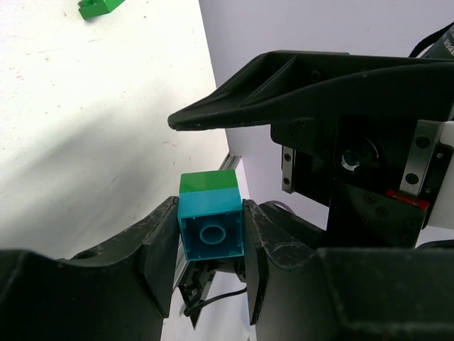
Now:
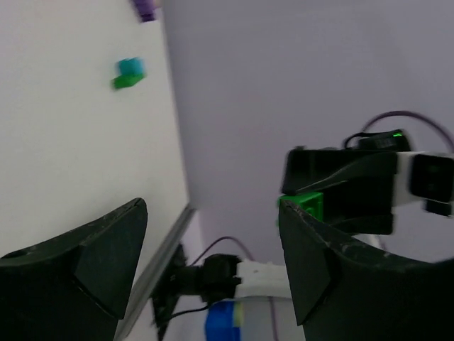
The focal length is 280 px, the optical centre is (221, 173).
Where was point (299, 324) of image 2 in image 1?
on the gripper
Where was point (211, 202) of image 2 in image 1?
[259, 149]
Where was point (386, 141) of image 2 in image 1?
moved
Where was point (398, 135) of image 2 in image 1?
moved
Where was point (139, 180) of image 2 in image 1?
[152, 149]
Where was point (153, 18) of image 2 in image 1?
out of view
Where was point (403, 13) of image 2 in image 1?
out of view
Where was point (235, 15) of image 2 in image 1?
out of view
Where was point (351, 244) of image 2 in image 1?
on the gripper
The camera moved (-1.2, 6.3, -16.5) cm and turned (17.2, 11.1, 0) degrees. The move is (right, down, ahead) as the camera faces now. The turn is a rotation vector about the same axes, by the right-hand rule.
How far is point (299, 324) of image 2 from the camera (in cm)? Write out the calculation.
Match in image 1: it moves with the camera, so can't triangulate
Depth: about 10.9 cm
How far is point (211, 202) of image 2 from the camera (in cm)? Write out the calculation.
Match in image 1: (259, 149)
Lens distortion: small
Corrected for the turn = (259, 149) rotated by (-17.2, -11.1, 0) degrees = (204, 234)
Parallax in y = 234 - 202 = 32 px
Pixels from centre = 234 - 173 = 61 px
Depth = (focal length * move down - pixels from centre * move ahead) / parallax = (280 * 6.3 - 61 * (-16.5)) / 32 = (1764 - (-1006.5)) / 32 = 2770.5 / 32 = 86.6 cm
